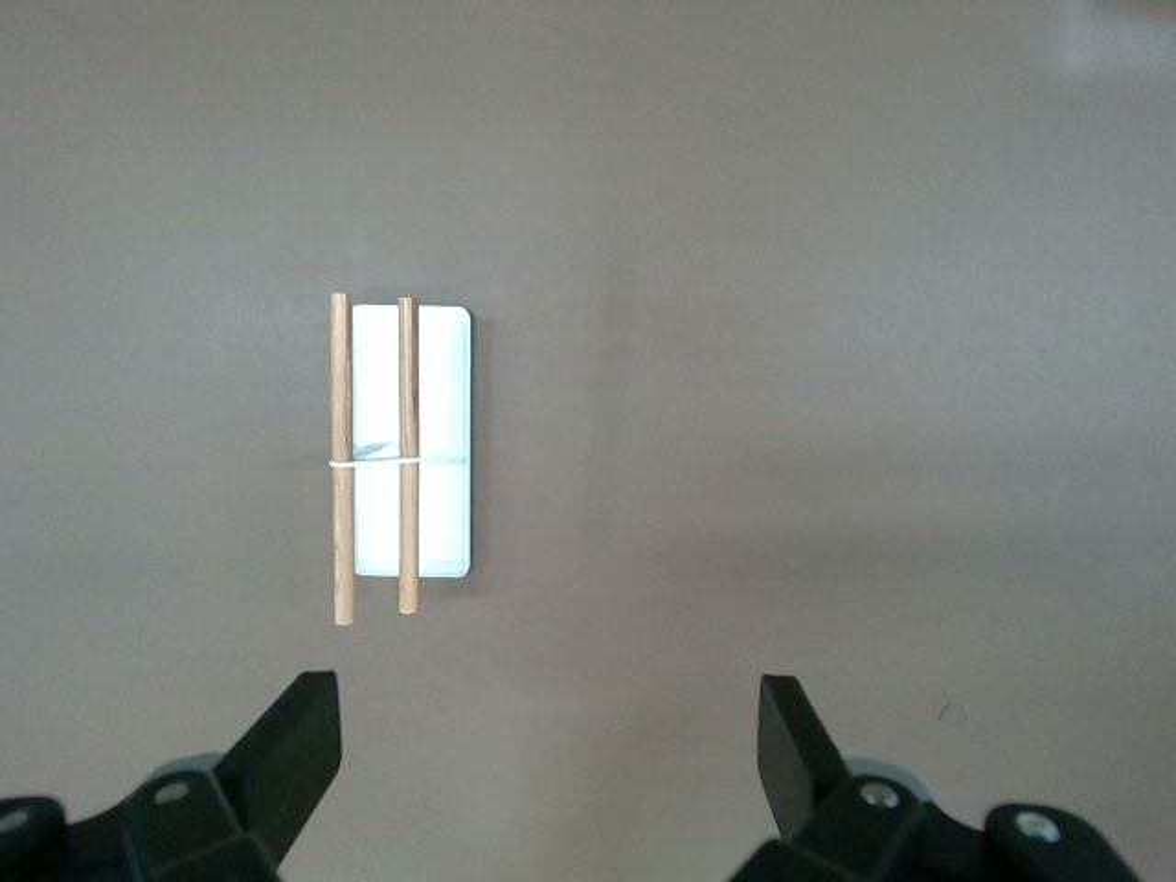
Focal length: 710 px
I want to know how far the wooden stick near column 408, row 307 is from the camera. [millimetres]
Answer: 517 mm from the camera.
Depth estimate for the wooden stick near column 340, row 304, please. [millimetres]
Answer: 496 mm from the camera.
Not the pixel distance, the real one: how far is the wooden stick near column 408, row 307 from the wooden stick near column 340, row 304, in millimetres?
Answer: About 47 mm, straight-line.
